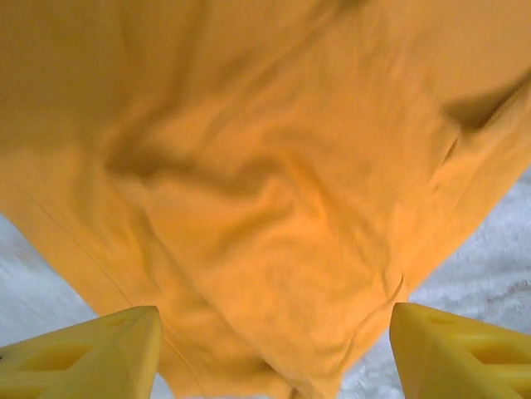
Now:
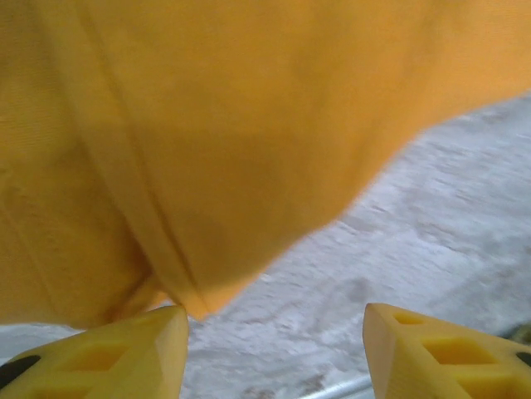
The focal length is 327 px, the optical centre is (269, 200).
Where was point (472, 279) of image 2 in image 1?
hidden
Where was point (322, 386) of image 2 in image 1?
out of view
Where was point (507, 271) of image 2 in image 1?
[477, 317]
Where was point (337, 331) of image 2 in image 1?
[351, 379]
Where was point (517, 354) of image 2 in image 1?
on the gripper
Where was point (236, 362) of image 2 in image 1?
out of view
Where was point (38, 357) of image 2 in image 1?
on the gripper
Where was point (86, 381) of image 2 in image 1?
on the gripper
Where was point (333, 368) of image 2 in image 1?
out of view
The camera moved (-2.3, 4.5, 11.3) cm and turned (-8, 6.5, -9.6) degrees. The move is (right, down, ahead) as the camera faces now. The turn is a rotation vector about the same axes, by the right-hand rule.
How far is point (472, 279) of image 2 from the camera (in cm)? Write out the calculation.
Match in image 1: hidden, so can't triangulate
Estimated depth ≈ 20.7 cm
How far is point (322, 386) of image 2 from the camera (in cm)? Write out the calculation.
Match in image 1: out of view, so can't triangulate
Estimated depth ≈ 19.5 cm
